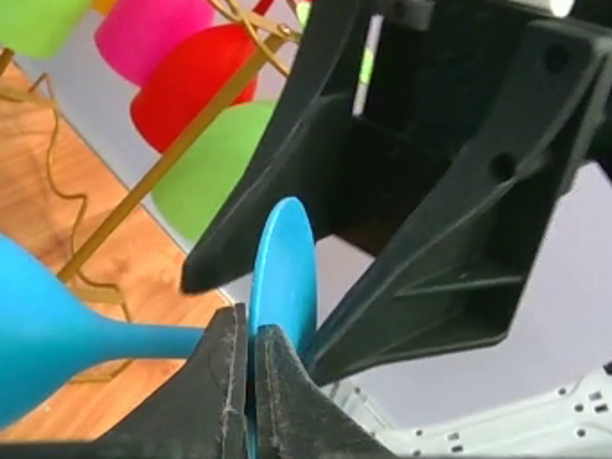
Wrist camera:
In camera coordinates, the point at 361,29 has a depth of 23.5 cm.
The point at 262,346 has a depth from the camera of 12.0 cm.
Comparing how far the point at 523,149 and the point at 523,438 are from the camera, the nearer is the point at 523,149.
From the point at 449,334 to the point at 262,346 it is 11.9 cm.
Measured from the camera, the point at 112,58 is 56.4 cm away.
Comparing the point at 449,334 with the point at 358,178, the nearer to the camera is the point at 449,334.
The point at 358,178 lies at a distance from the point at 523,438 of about 32.2 cm.
